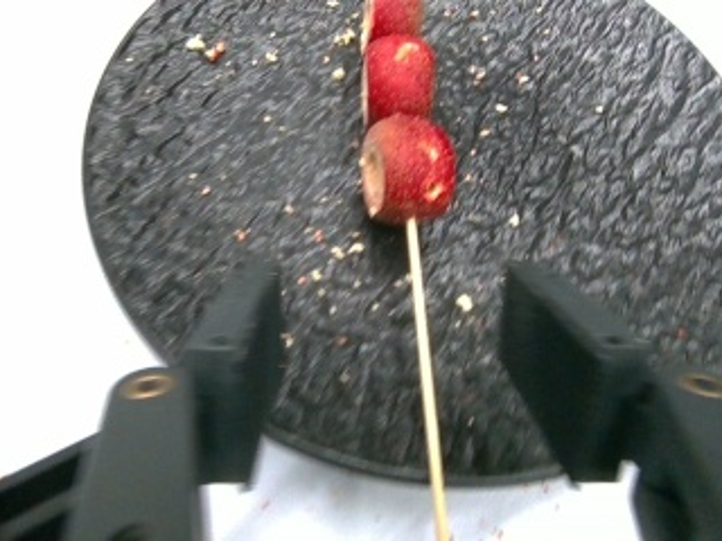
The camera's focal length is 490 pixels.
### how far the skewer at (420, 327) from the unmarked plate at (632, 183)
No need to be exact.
about 9 centimeters

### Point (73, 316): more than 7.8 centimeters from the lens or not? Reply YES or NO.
YES

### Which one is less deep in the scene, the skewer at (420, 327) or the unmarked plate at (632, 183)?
the skewer

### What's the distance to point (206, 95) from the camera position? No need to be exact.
about 16 centimeters

